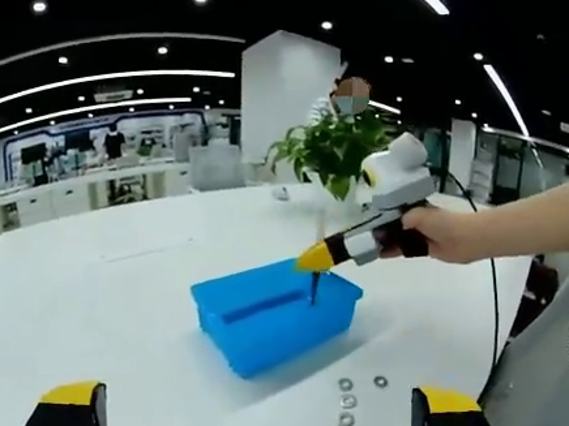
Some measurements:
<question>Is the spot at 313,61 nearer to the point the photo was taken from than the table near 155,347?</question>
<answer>no</answer>
